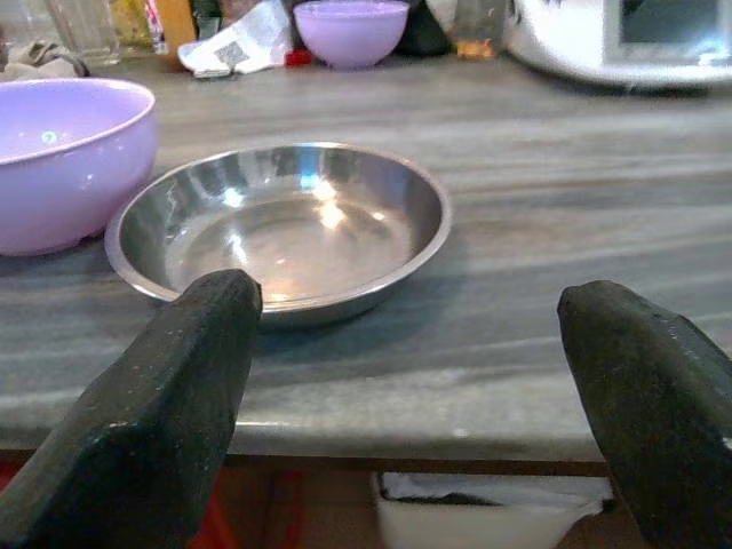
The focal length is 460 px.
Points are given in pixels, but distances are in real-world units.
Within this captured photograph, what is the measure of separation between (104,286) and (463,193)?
21.2 centimetres

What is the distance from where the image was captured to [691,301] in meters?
0.215

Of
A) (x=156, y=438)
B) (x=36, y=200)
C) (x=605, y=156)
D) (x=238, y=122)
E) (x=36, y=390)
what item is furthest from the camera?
(x=238, y=122)

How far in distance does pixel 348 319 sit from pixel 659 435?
0.147 metres

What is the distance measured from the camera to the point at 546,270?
0.769 feet

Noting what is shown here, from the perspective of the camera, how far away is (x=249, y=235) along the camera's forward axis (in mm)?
258

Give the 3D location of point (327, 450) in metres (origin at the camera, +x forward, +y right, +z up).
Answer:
(0.168, -0.014, -0.065)

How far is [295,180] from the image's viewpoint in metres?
0.280

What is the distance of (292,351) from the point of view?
192mm

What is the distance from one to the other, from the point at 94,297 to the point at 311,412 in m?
0.126

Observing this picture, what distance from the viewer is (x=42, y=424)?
16.9 centimetres

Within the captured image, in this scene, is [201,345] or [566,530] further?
[566,530]

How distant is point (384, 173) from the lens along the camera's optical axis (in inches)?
10.54

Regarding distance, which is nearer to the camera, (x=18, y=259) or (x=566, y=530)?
(x=18, y=259)

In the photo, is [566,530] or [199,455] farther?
[566,530]

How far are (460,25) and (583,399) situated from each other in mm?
703

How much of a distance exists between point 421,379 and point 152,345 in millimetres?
127

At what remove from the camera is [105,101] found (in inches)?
11.26

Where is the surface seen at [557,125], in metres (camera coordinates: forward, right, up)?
(0.408, 0.168, 0.126)

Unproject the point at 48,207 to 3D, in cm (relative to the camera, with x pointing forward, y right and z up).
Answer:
(21.4, -14.6, 2.8)

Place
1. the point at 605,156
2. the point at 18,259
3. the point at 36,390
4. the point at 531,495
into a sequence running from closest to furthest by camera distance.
the point at 36,390 < the point at 18,259 < the point at 605,156 < the point at 531,495

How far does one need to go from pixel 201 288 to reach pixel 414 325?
0.425 ft

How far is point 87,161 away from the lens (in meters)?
0.210
